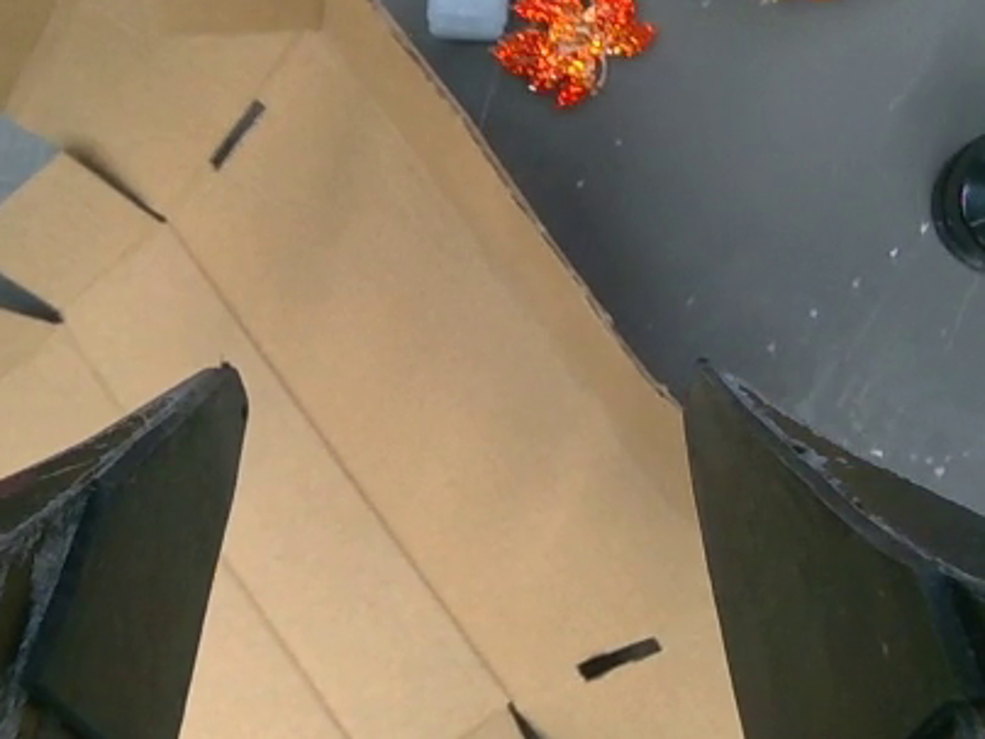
Suppose a camera move to centre the cardboard near 269,201 is too large. Which side of centre will the cardboard near 269,201 end up on, left or right? -> right
Which way should the camera turn, right or left, for the cardboard near 269,201 to still be visible after whatever is at the centre of the current view has left the frame? -> left
